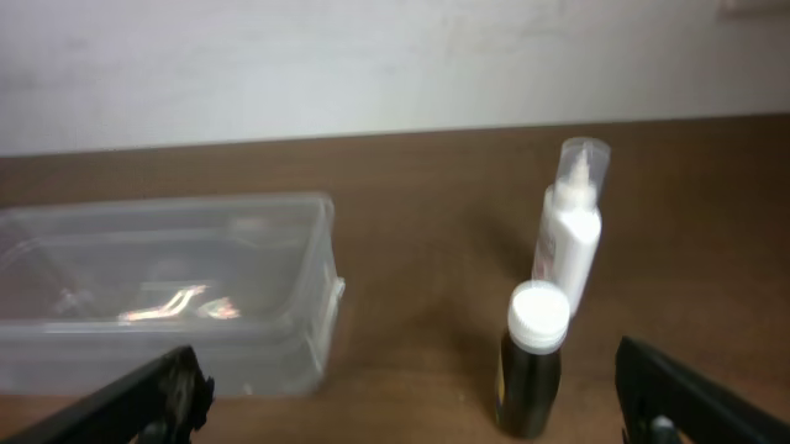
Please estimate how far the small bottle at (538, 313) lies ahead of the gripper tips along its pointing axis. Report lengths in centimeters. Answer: Roughly 9.4 cm ahead of the tips.
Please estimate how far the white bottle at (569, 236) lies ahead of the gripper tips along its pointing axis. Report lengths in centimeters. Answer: Roughly 17.6 cm ahead of the tips.
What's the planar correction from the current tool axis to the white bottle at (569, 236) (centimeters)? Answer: You'd move 12.2 cm to the right and 5.3 cm down.
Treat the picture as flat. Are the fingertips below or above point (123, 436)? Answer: The fingertips appear above point (123, 436) in the picture.
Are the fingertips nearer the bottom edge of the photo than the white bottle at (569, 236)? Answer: Yes.
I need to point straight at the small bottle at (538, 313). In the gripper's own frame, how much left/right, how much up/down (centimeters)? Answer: To center the small bottle at (538, 313) on the tool axis, the gripper moves 7.4 cm to the right and 5.6 cm down.
